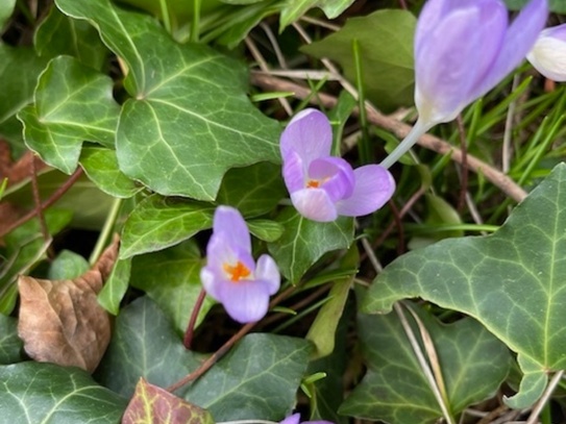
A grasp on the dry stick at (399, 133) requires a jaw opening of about 7 millimeters.
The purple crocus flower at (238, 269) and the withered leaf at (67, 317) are 108 millimeters apart.
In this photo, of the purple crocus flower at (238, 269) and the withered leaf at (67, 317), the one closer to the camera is the purple crocus flower.
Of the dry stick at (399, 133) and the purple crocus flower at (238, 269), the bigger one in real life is the dry stick.
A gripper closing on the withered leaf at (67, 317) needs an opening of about 43 millimeters.
